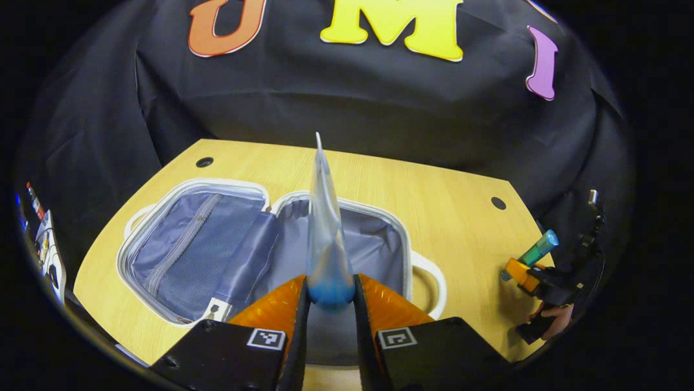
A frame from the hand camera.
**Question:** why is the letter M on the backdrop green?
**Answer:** It's not green, the M is yellow.

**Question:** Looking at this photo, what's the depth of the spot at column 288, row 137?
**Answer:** Close to 53.4 centimeters.

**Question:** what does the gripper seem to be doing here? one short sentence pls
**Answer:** It seems to be packing a held item into an open case.

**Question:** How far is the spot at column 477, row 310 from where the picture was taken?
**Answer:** It's 23.8 centimeters away.

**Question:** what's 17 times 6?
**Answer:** 102

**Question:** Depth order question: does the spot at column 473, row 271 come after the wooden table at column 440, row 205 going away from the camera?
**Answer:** No.

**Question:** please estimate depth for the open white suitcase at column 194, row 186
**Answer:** Estimated at 30.4 centimeters.

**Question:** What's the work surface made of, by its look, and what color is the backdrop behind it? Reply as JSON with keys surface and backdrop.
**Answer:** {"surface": "light wood tabletop", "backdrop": "black cloth"}

